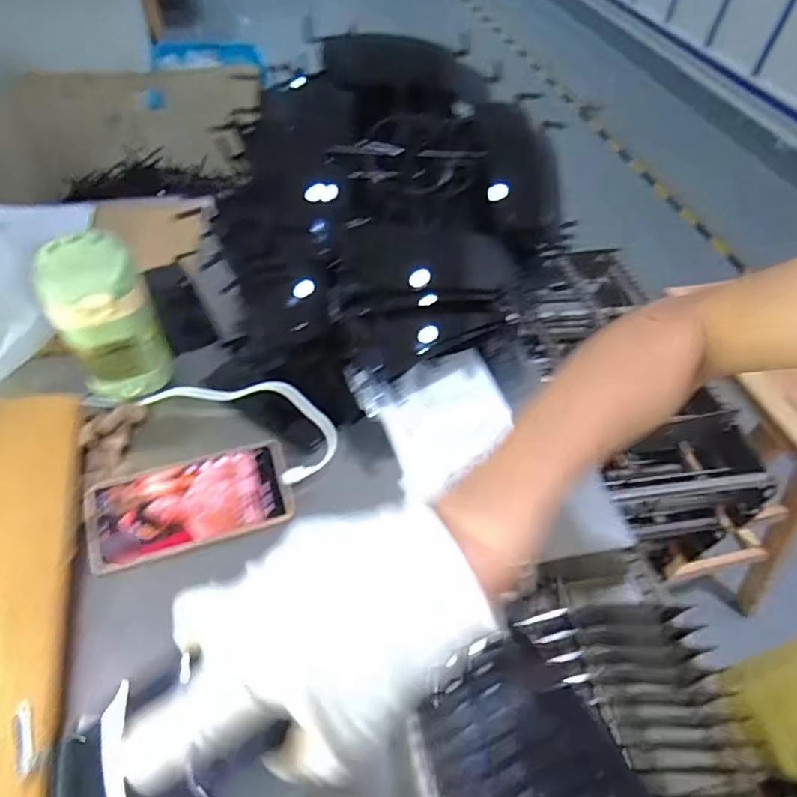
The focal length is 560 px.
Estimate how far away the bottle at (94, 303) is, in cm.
51.7
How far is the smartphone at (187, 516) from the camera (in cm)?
48.1
